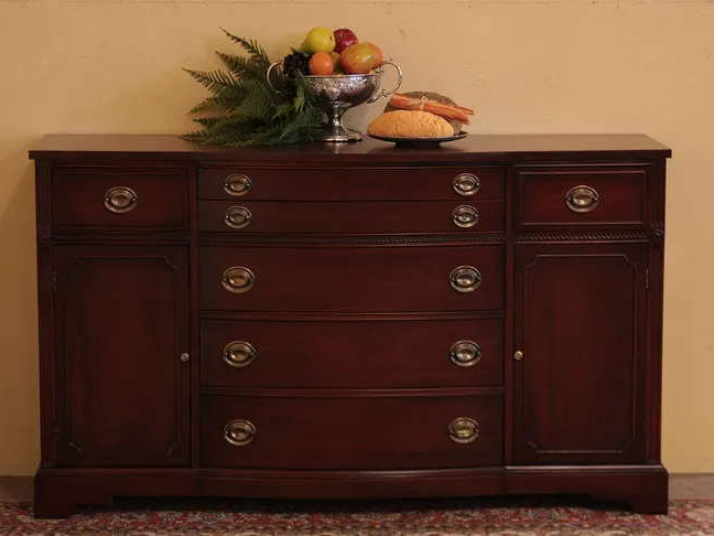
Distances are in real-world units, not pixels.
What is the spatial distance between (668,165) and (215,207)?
1201 millimetres

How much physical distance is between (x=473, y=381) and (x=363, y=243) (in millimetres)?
430

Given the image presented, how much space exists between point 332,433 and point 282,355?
0.22 m

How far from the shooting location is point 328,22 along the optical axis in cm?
333

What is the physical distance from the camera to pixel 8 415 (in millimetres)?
3463

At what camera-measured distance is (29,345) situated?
3.43 meters

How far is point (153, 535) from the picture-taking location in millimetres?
3102

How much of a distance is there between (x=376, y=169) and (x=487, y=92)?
0.51 m

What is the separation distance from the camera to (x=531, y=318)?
123 inches

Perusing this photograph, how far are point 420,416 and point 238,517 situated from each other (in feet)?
1.68

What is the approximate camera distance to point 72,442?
3147 mm

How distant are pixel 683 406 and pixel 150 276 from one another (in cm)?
147

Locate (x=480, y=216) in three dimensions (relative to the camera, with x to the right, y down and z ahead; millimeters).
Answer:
(288, -119, 3061)

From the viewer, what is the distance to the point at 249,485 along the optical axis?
124 inches

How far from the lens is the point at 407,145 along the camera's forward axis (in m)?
3.15

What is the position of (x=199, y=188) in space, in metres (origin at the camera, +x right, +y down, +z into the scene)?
(-0.36, -0.18, 3.03)

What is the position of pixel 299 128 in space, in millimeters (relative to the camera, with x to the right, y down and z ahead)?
(-139, -334, 3151)

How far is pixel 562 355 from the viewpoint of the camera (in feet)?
10.3
